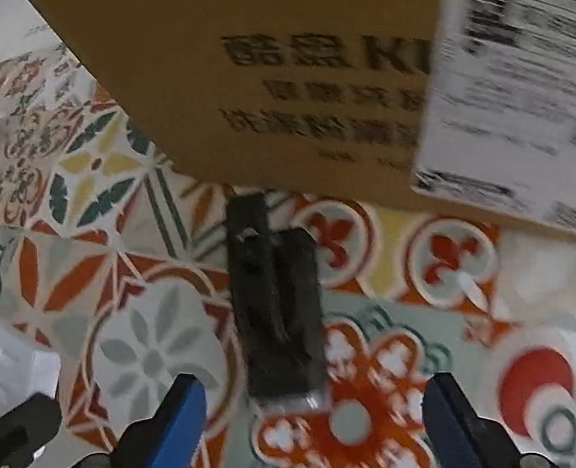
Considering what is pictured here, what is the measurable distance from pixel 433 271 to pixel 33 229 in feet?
0.773

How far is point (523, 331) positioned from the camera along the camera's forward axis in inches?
5.53

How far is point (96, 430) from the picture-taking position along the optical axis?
0.170m

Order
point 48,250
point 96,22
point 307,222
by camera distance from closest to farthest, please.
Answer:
1. point 96,22
2. point 307,222
3. point 48,250

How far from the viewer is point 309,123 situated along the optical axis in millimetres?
134

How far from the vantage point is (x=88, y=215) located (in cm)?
22.6

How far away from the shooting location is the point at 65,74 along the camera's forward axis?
12.19 inches

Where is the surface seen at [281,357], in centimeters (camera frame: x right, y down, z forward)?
(-0.2, 4.1, 13.8)

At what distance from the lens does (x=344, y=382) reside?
15.2cm

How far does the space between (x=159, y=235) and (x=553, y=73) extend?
0.594ft

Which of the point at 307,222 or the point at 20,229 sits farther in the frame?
the point at 20,229

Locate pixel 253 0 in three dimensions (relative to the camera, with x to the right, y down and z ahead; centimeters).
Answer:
(-0.9, -5.6, 9.1)

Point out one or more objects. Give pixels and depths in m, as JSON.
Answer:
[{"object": "cardboard box", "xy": [375, 28], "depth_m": 0.088}, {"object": "black gadget", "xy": [279, 316], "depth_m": 0.134}]

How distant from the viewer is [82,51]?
0.125 meters

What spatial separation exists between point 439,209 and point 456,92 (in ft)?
0.230

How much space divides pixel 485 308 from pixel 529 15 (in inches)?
4.44

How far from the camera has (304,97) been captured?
0.122m

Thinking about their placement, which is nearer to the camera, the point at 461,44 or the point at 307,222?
the point at 461,44
